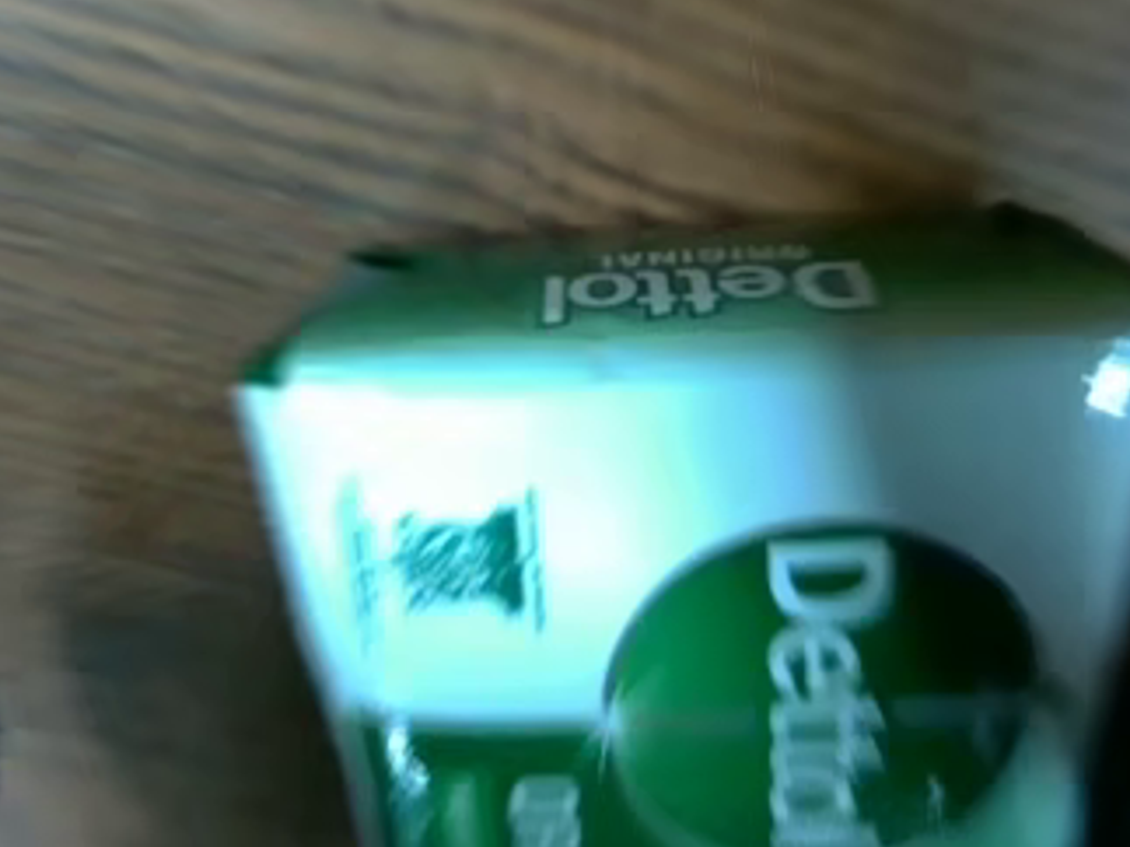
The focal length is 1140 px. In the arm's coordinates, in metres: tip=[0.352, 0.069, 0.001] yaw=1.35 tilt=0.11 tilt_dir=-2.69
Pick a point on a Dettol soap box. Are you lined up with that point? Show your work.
Dettol soap box: pixel (708, 484)
Where the gripper would land: (517, 698)
Offset right in the image ≈ 0.014 m
Offset up in the image ≈ 0.030 m
Image right, in the arm's axes = (cos(yaw), sin(yaw)) = (cos(1.35), sin(1.35)) = (0.219, 0.976)
Image up, in the arm's axes = (-sin(yaw), cos(yaw)) = (-0.976, 0.219)
Move = offset right × image right + offset up × image up = 0.014 × (0.219, 0.976) + 0.030 × (-0.976, 0.219) = (-0.026, 0.020) m
Goal = tip + move = (0.352, 0.069) + (-0.026, 0.020) = (0.326, 0.089) m
Distance to move = √((-0.026)² + 0.020²) = 0.033 m
Lined up (within 0.02 m)? 0.033 ≥ 0.02, so no
